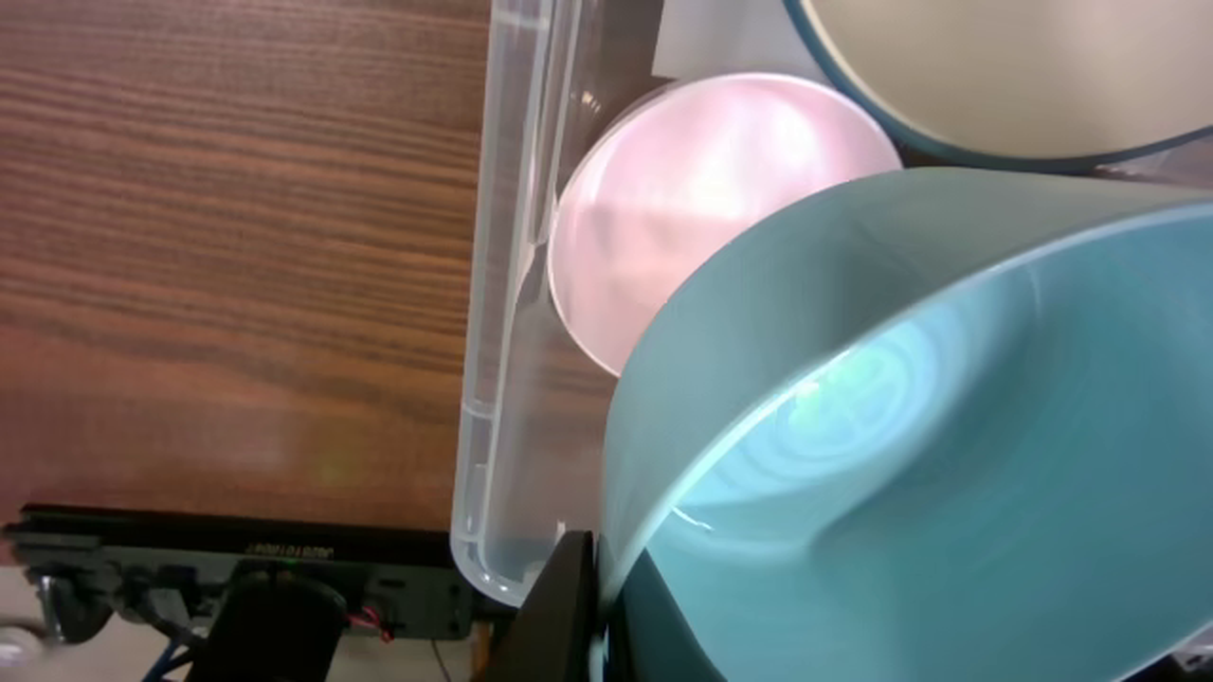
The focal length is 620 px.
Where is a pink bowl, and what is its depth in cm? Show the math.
Position in the image: (743, 141)
Edge pixels: (554, 293), (831, 90)
Size in pixels = sqrt((831 - 554)^2 + (293 - 90)^2) = 343 px
True size ≈ 12.3 cm
Distance from the camera = focal length * true size / size in pixels = 620 * 12.3 / 343 = 22.2 cm
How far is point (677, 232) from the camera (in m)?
0.241
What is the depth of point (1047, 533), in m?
0.137
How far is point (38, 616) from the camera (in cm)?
36.4
